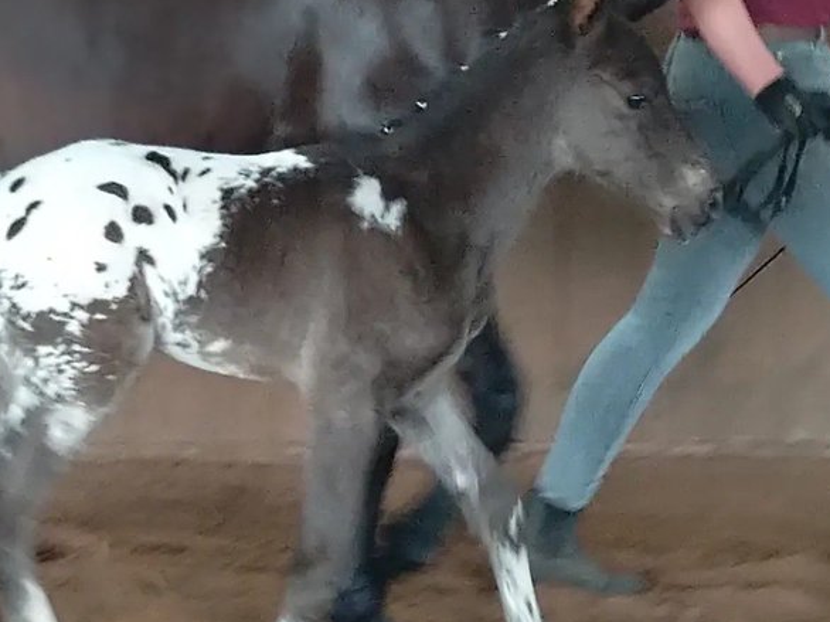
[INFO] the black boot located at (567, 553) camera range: 3.44 m
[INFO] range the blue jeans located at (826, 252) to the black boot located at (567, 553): 0.66 m
